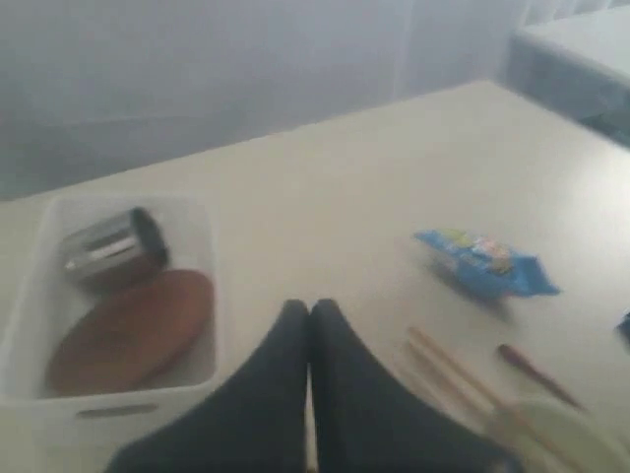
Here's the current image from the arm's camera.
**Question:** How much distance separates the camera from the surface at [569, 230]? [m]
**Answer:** 0.668 m

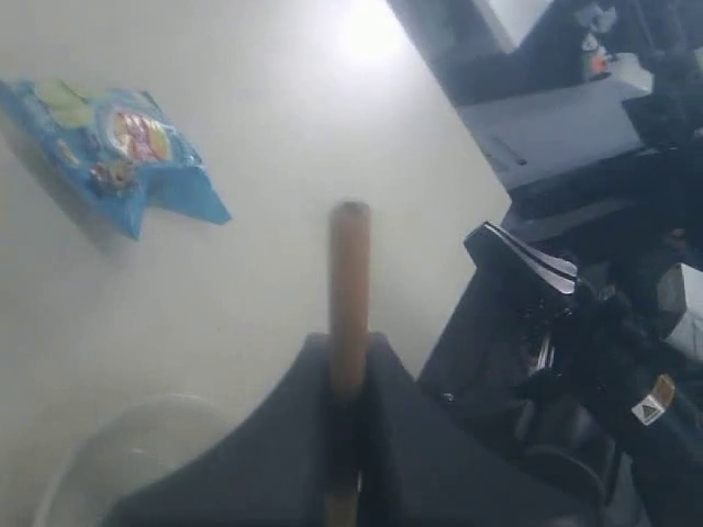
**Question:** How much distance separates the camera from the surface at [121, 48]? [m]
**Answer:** 0.442 m

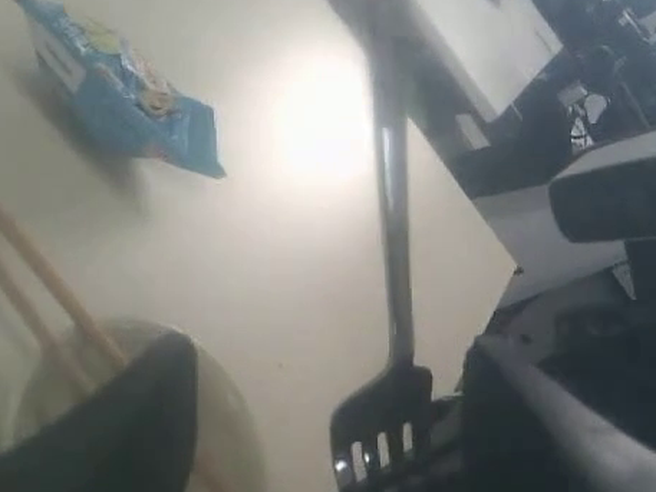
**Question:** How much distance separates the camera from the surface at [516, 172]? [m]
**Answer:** 1.620 m

